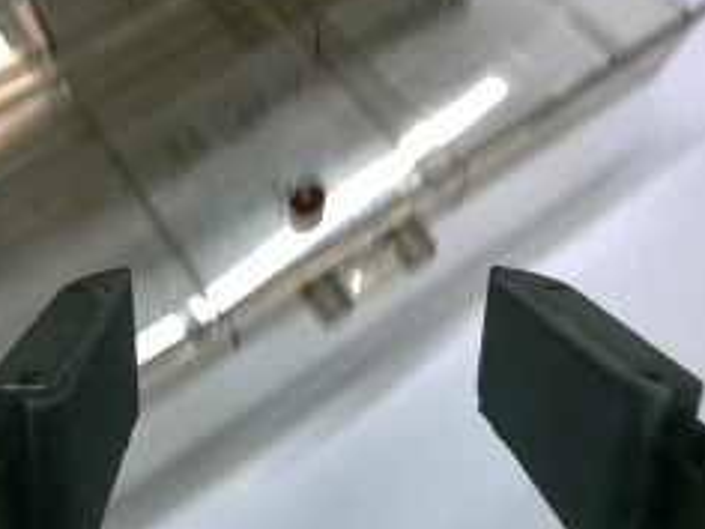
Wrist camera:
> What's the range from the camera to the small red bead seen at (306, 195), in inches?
8.7in
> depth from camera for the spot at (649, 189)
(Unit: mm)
230mm
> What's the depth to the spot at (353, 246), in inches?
6.2in
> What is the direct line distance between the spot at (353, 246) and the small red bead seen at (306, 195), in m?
0.069m
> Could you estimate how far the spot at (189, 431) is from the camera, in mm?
187mm
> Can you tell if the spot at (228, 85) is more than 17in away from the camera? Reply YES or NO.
NO
